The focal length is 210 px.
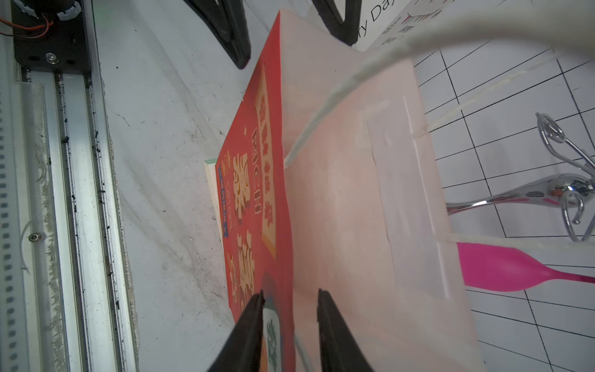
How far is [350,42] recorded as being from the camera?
0.154 metres

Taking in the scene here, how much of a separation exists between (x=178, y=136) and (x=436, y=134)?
643mm

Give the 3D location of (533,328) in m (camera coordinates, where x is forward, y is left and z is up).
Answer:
(0.457, -0.539, -0.292)

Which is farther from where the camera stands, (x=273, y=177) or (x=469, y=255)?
(x=469, y=255)

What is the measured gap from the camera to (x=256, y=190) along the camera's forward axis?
0.132m

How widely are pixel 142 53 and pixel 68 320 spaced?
0.355 m

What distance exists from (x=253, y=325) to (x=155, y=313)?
283 mm

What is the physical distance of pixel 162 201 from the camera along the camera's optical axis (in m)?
0.305

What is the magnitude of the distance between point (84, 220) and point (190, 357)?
0.216 meters

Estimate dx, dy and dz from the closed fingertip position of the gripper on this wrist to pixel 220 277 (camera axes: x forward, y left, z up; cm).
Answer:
(22.4, 10.6, -8.0)

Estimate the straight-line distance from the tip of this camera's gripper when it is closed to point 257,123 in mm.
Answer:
94

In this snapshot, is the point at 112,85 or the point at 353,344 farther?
the point at 112,85

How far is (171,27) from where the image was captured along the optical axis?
1.196 ft

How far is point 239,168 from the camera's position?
173 millimetres

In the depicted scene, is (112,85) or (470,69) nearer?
(112,85)

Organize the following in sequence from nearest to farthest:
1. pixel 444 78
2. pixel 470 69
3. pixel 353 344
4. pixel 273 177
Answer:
pixel 353 344 < pixel 273 177 < pixel 470 69 < pixel 444 78

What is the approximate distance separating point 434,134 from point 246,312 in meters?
0.686

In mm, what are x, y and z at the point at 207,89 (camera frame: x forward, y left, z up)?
(371, 146, 160)

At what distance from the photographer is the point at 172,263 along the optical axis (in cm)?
29.5

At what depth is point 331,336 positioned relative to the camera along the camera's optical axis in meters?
0.071

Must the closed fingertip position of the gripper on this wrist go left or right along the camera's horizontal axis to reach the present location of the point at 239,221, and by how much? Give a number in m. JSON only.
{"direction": "left", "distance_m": 0.043}

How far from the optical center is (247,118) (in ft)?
0.475

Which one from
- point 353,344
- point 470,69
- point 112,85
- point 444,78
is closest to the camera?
point 353,344

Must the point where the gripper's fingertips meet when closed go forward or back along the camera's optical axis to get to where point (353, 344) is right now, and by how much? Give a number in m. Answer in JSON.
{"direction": "back", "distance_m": 0.030}

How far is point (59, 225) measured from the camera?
25.1 cm

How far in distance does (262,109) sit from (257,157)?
27 mm

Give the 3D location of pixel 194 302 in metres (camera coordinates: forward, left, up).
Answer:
(0.297, 0.135, -0.155)
